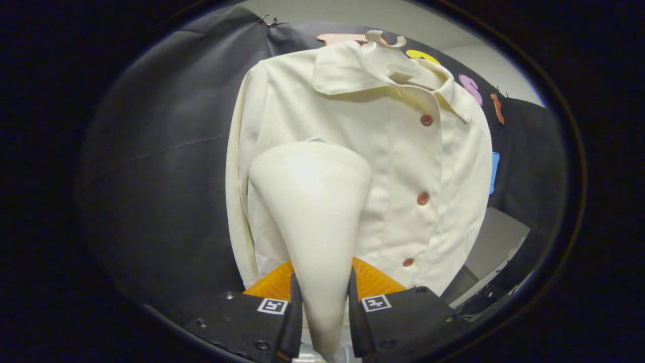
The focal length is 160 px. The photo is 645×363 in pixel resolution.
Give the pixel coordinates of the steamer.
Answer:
(312,222)

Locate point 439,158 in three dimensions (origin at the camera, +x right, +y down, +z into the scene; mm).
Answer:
(124, -35, 147)

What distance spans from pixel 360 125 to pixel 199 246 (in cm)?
37.0

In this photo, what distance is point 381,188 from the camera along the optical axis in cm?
15.7

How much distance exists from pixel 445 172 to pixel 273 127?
200 millimetres

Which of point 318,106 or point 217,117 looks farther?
point 217,117

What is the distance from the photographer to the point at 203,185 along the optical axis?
242mm

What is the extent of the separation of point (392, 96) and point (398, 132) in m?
0.047

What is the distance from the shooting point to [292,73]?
0.459 ft

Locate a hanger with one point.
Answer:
(386, 55)

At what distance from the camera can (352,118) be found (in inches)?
5.77

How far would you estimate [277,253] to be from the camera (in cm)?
17.4

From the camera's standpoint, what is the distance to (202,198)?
241mm

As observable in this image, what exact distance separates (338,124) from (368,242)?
14.5cm

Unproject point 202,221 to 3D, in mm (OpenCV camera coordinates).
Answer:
(-244, 79, 239)

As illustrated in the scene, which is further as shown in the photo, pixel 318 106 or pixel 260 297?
pixel 318 106

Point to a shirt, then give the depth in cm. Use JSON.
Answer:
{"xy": [418, 151], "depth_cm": 14.8}

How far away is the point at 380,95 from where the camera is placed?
13.7cm

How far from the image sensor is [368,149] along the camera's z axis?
14.9 centimetres

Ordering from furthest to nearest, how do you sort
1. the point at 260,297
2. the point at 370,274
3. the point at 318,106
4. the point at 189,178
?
the point at 189,178, the point at 318,106, the point at 370,274, the point at 260,297
